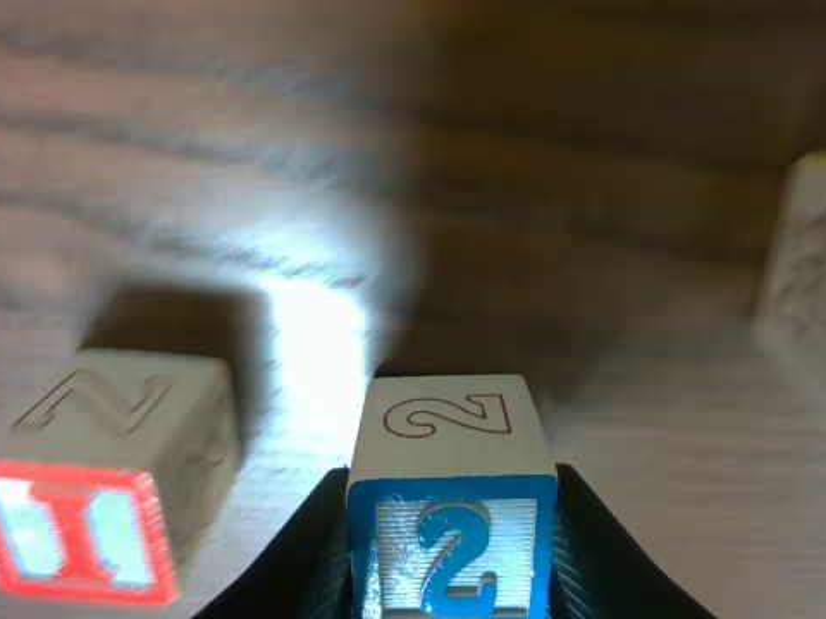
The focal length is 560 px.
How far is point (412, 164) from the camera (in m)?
0.087
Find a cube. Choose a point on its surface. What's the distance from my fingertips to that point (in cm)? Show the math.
Where the fingertips would meet: pixel (441, 512), depth ≈ 9.5 cm
Cube: pixel (453, 484), depth ≈ 7.5 cm
Ahead = object depth - fingertip depth = 7.5 - 9.5 = -2.0 cm
Right of the fingertips ≈ 0.2 cm
Down from the fingertips ≈ -1.1 cm
Total distance = √(ahead² + right² + down²) = √((-2.0)² + 0.2² + (-1.1)²) = 2.3 cm
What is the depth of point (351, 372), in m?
0.104
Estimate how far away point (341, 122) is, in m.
0.084
